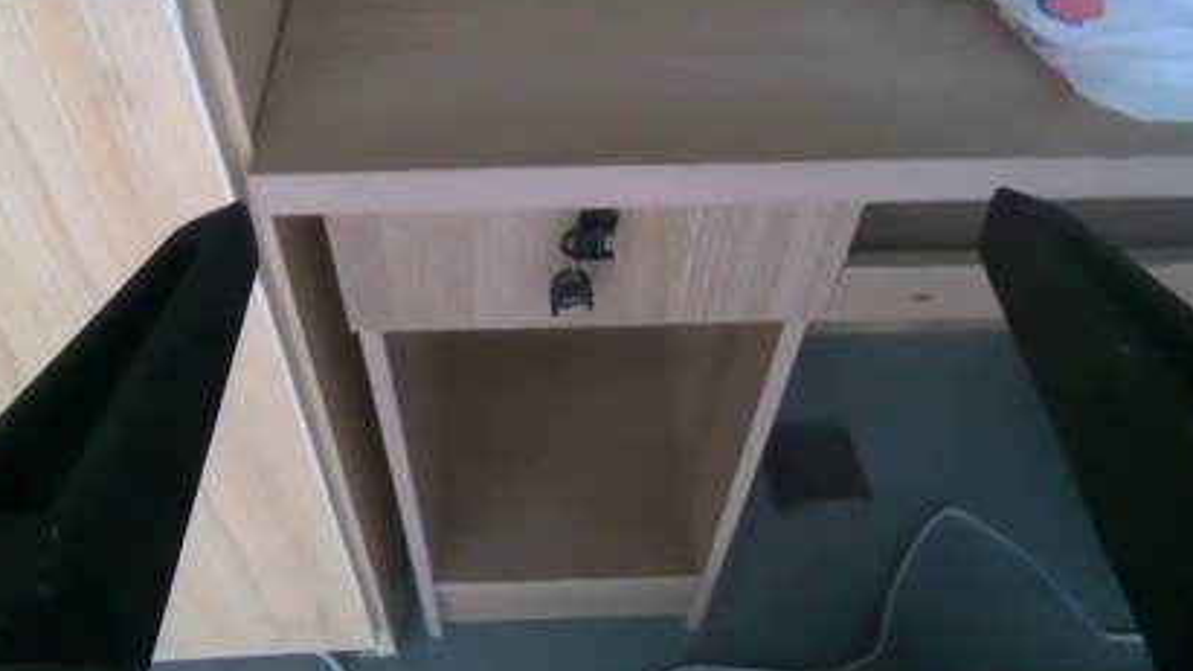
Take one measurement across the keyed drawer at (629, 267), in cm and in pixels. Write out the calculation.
True span ≈ 28.8 cm
Edges: (341, 274), (841, 262)
Apparent span = √((841 − 341)² + (274 − 262)²) = 500 px
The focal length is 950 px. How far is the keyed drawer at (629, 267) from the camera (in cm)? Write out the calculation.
Depth = focal length × true span / apparent span = 950 × 28.8 / 500 = 54.7 cm
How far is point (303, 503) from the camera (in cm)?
69.8
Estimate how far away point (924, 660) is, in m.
0.985
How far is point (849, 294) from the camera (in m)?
0.575
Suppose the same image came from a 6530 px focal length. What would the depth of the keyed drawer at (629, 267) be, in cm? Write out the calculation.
Depth = focal length × true span / apparent span = 6530 × 28.8 / 500 = 376.1 cm
